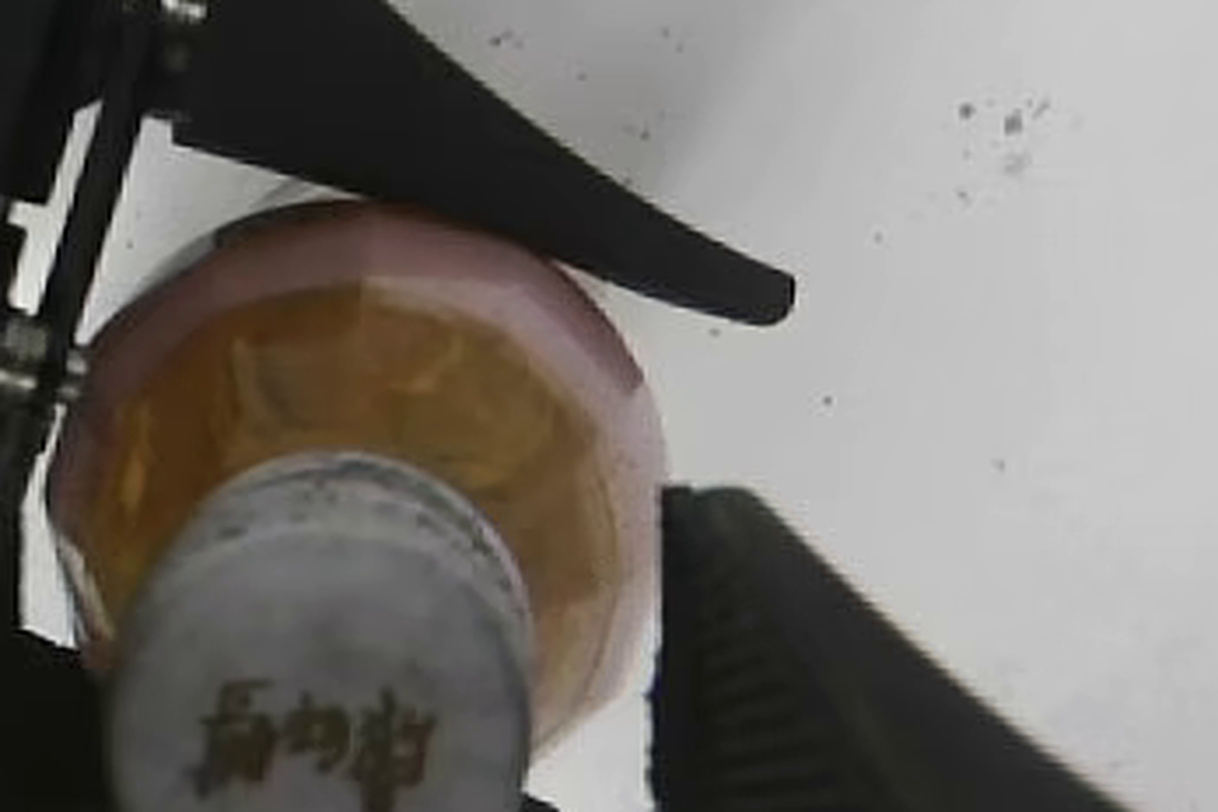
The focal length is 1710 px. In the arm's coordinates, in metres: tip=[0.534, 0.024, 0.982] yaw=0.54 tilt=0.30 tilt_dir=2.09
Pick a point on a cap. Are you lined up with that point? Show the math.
Cap: pixel (313, 740)
Where the gripper would land: (351, 627)
Error right in the picture ≈ -0.003 m
Error up in the picture ≈ -0.007 m
Picture right, in the arm's axes = (cos(yaw), sin(yaw)) = (cos(0.54), sin(0.54)) = (0.858, 0.514)
Picture up, in the arm's axes = (-sin(yaw), cos(yaw)) = (-0.514, 0.858)
Move = error right × picture right + error up × picture up = -0.003 × (0.858, 0.514) + (-0.007) × (-0.514, 0.858) = (0.001, -0.008) m
Target = tip + move = (0.534, 0.024) + (0.001, -0.008) = (0.535, 0.016) m
Length of the move = √(0.001² + (-0.008)²) = 0.008 m
Lined up (within 0.02 m)? 0.008 < 0.02, so yes
